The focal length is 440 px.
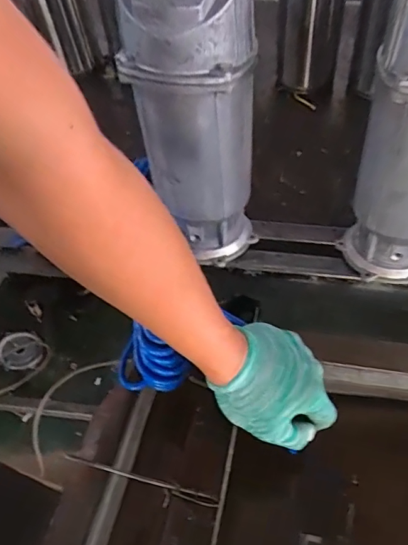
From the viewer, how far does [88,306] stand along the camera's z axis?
1.674m

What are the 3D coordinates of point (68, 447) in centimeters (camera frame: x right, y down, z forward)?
(-39.6, 51.4, 127.8)

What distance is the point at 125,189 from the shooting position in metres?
0.257

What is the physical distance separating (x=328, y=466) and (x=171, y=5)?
1.686 feet

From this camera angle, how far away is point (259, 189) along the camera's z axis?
2.401ft

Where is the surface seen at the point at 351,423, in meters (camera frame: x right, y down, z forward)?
(0.185, 0.191, 0.519)

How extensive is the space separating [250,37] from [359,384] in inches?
15.15

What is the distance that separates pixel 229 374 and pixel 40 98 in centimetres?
24.7

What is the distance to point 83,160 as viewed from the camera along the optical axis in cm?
23.5

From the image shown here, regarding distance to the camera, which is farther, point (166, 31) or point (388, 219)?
point (388, 219)

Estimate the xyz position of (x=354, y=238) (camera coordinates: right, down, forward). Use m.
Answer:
(0.208, -0.045, 0.602)

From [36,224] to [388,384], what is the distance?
40.9cm

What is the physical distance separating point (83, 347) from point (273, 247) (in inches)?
46.87

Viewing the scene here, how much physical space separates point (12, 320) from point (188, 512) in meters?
1.456

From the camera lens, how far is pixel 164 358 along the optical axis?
17.33 inches

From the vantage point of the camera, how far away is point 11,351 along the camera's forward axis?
154.0 cm

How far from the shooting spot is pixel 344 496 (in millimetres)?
497

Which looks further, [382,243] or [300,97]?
[300,97]

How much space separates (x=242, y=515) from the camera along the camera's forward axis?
1.735 feet

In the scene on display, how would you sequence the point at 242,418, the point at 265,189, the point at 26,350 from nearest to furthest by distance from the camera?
1. the point at 242,418
2. the point at 265,189
3. the point at 26,350

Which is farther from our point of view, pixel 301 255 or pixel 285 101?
pixel 285 101

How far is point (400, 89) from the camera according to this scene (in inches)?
16.17

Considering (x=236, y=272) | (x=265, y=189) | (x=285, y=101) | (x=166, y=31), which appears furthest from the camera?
(x=285, y=101)
